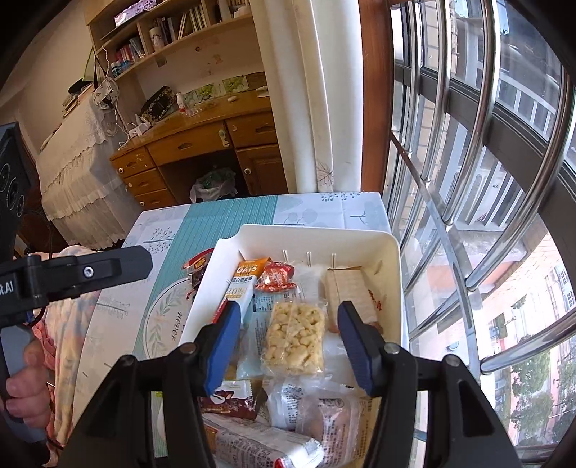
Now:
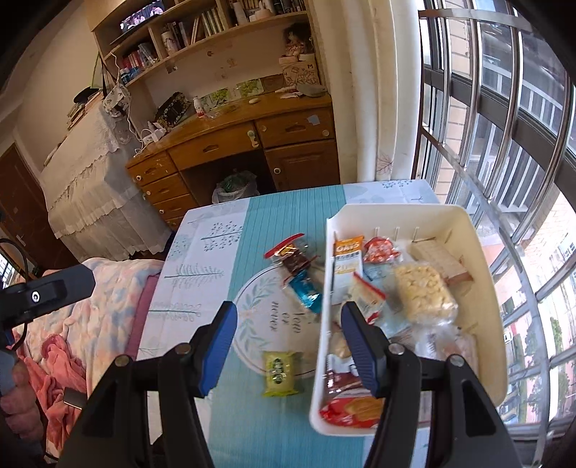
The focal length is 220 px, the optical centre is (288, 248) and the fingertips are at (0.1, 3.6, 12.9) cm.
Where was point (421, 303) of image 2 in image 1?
[277, 355]
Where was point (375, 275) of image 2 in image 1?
[263, 305]
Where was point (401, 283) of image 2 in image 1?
[270, 324]
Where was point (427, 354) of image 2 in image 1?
[284, 408]
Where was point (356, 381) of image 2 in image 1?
[214, 407]
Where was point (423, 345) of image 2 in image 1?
[279, 399]
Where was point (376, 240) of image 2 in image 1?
[271, 266]
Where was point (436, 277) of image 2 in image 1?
[318, 324]
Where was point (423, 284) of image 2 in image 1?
[293, 331]
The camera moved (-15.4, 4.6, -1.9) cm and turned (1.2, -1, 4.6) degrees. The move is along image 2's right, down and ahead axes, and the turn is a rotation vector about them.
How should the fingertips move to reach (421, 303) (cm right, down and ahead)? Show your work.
Match in image 1: (277, 355)
Lens distortion: too large to triangulate
Estimated depth: about 21.7 cm
Right of the camera: about 15.5 cm
Down from the camera: about 6.4 cm
From the fingertips = (right, down, depth) - fingertips = (15.5, 6.4, 21.7) - (0.1, 3.6, 12.9) = (15.4, 2.8, 8.8) cm
Would the fingertips close on that exact spot? no
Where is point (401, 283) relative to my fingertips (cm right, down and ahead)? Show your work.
Match in image 1: (270, 324)
Lens distortion: too large to triangulate
Estimated depth: about 25.6 cm
Right of the camera: about 14.6 cm
Down from the camera: about 4.6 cm
From the fingertips = (right, down, depth) - fingertips = (14.6, 4.6, 25.6) - (0.1, 3.6, 12.9) = (14.5, 1.0, 12.7) cm
Would the fingertips close on that exact spot? no
